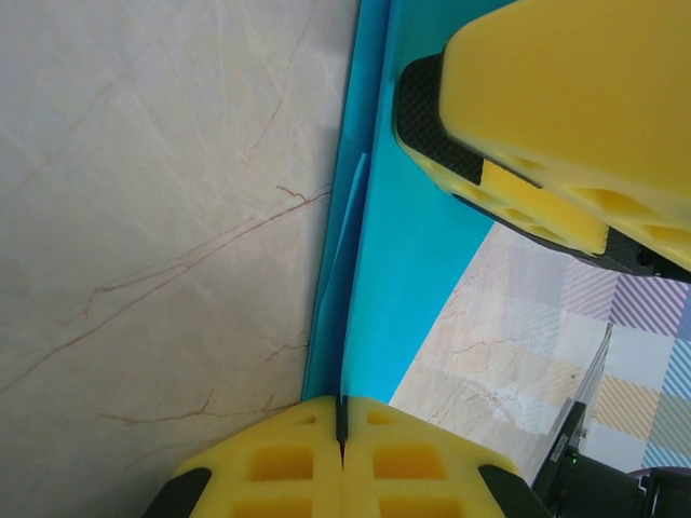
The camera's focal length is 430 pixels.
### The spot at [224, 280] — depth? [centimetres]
6.7 centimetres

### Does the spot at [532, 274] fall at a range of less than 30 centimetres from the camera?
yep

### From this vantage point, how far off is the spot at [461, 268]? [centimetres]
13.8 centimetres

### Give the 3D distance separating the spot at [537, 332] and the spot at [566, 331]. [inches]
3.9 inches

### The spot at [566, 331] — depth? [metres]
0.324 metres

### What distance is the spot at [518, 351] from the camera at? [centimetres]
22.1 centimetres

